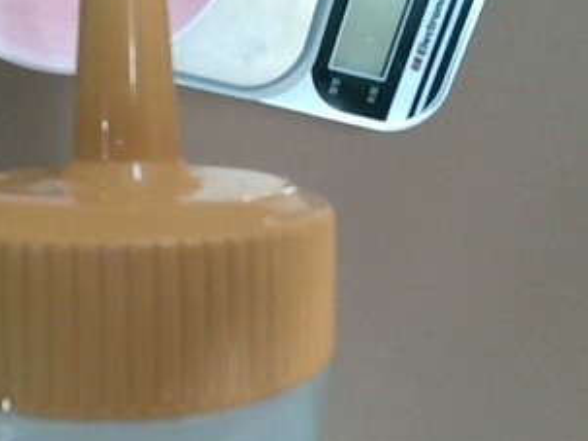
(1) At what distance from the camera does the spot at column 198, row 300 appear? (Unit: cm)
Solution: 8.5 centimeters
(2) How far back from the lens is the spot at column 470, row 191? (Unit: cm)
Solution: 31.7 centimeters
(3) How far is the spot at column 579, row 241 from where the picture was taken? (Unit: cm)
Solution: 33.4 centimeters
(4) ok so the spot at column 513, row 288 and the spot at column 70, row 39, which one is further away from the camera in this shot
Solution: the spot at column 513, row 288
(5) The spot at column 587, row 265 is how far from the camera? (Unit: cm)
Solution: 33.9 centimeters
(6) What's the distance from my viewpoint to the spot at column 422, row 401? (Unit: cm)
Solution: 36.3 centimeters
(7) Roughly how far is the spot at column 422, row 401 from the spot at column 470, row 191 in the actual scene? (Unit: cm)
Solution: 10.8 centimeters
